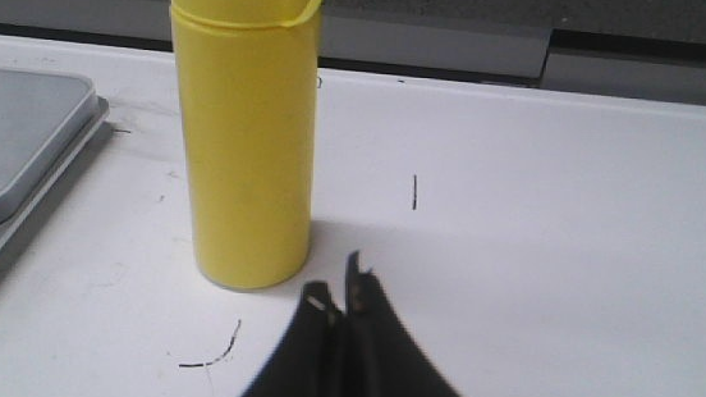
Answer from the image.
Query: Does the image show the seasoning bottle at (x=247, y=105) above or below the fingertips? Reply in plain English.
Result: The seasoning bottle at (x=247, y=105) appears above the fingertips in the image.
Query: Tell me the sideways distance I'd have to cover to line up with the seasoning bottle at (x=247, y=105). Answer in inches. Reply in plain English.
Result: I need to move sideways to line up with the seasoning bottle at (x=247, y=105), and the move is 1.5 in left.
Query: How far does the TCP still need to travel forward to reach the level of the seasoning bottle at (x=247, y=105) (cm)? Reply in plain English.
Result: The approach depth from the fingertips to the seasoning bottle at (x=247, y=105) is about 15.3 cm.
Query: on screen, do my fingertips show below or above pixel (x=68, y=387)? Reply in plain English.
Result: The fingertips appear above pixel (x=68, y=387) in the image.
